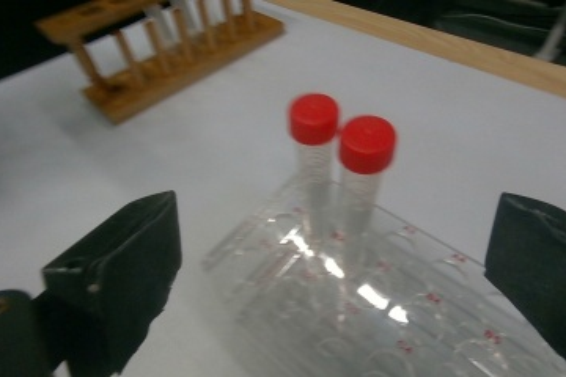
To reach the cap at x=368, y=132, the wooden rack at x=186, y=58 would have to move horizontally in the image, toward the right.
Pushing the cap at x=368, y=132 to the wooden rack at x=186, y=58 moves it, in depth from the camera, farther
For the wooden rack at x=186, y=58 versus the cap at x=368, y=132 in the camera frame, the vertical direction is up.
